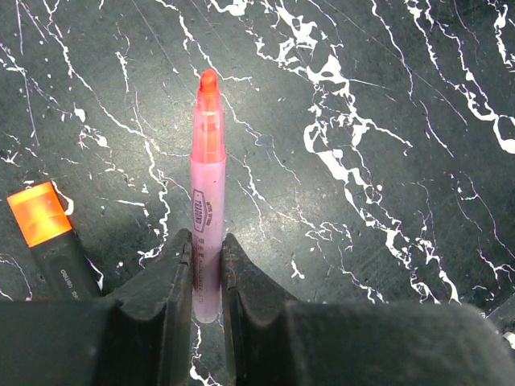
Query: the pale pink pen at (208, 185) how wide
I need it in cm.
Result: 1.1cm
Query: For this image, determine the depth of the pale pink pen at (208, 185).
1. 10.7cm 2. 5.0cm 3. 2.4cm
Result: 1
